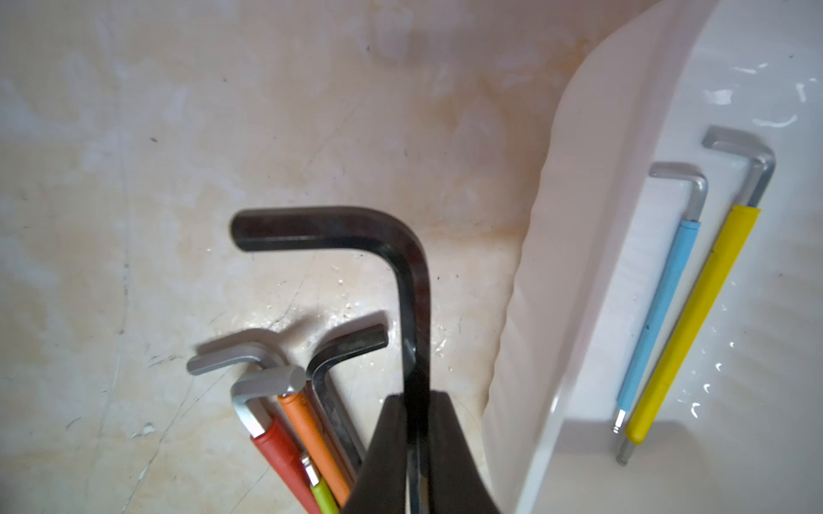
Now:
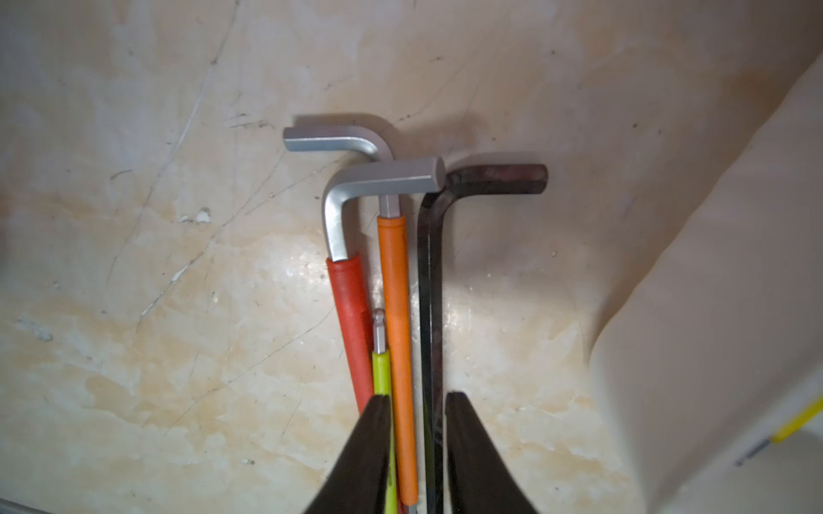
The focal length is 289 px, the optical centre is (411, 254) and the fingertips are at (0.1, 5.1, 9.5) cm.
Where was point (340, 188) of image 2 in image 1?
[237, 398]
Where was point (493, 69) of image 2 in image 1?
[324, 275]
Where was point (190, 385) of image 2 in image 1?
out of view
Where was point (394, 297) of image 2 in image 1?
[312, 442]
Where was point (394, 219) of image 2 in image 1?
[290, 394]
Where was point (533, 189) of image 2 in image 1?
[380, 346]
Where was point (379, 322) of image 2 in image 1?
[307, 463]
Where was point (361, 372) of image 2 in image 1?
[308, 500]
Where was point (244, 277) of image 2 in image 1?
[195, 458]
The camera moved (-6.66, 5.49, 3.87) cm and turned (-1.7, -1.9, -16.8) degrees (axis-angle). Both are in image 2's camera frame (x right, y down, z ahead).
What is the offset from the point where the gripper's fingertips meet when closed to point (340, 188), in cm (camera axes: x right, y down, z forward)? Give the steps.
In image 1: (237, 398)
Lens distortion: small, but non-square pixels can throw off triangulation
Depth by eye ≈ 10.2 cm
Right of the camera = (x - centre x) × depth / focal length = (340 - 411) × 10.2 / 289 = -2.5 cm
Down from the camera = (y - centre y) × depth / focal length = (188 - 254) × 10.2 / 289 = -2.3 cm
From the fingertips = (right, down, depth) - fingertips = (-2.5, -2.3, 10.2) - (0.1, 5.1, 9.5) = (-2.6, -7.4, 0.7) cm
Between the fingers? no
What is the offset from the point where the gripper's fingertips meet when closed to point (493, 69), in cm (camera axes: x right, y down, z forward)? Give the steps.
In image 1: (324, 275)
Lens distortion: small
Corrected for the turn = (324, 275) rotated by (1.7, 1.9, 16.8) degrees = (333, 242)
Parallax in y = 242 - 69 = 173 px
Pixels from centre = 242 - 254 = -12 px
Depth = (focal length × move down - pixels from centre × move ahead) / parallax = (289 × 5.49 - (-12) × 3.87) / 173 = (1586.61 - (-46.44)) / 173 = 1633.05 / 173 = 9.4 cm
Right of the camera ≈ 2.7 cm
Down from the camera ≈ -5.7 cm
From the fingertips = (right, down, depth) - fingertips = (2.7, -5.7, 9.4) - (0.1, 5.1, 9.5) = (2.6, -10.8, -0.1) cm
Between the fingers? no
